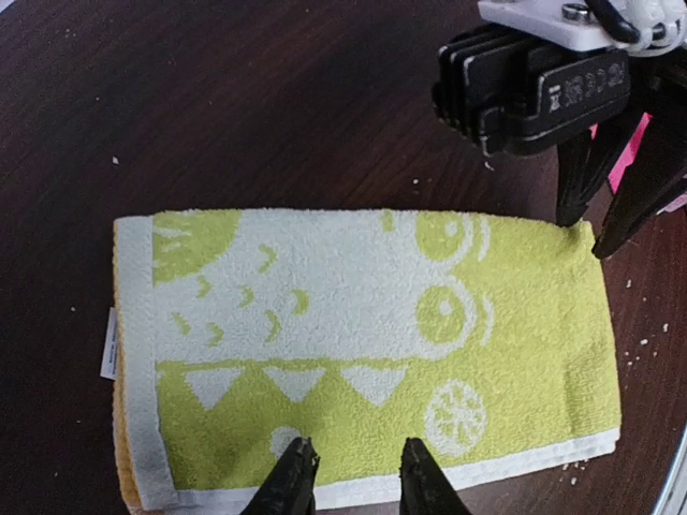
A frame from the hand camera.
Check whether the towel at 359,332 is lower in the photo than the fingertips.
No.
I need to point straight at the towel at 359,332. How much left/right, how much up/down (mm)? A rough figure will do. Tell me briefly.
Move the gripper 1 mm right and 3 mm up.
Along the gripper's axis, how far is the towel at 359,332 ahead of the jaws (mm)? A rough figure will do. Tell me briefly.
About 59 mm, forward only.
